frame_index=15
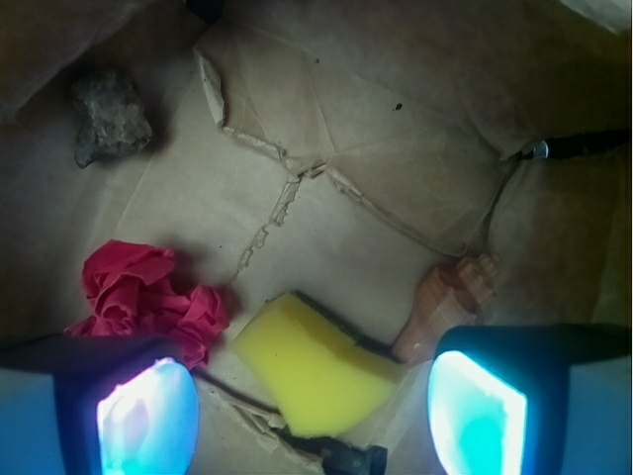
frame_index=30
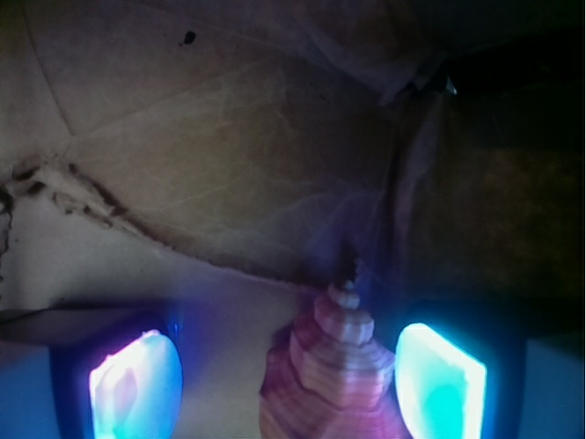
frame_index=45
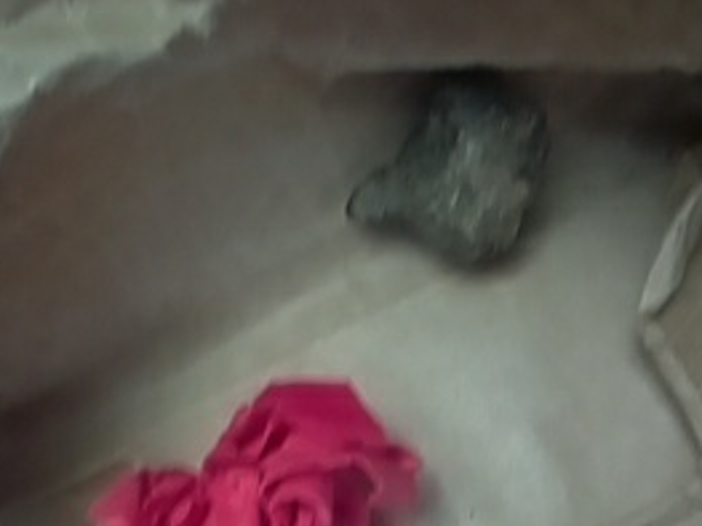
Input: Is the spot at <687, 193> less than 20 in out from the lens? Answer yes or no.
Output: Yes
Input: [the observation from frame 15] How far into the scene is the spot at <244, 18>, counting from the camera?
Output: 5.6 in
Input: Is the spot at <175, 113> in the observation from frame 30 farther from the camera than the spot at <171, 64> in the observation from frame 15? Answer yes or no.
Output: No
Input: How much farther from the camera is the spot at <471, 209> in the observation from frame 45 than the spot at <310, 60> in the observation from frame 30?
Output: 4.1 in
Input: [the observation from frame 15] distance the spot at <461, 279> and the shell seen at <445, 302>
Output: 0.5 in
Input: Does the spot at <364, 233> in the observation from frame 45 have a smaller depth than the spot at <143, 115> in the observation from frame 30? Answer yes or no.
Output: No
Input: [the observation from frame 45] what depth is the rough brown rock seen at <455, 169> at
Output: 7.1 in
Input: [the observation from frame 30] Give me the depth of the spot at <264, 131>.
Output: 2.9 in
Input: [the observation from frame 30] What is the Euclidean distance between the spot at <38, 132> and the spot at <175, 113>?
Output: 1.2 in
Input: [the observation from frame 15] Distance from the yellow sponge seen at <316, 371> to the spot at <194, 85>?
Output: 5.4 in
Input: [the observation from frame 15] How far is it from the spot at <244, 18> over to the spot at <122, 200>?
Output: 4.0 in
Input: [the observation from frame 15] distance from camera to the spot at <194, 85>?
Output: 5.9 in
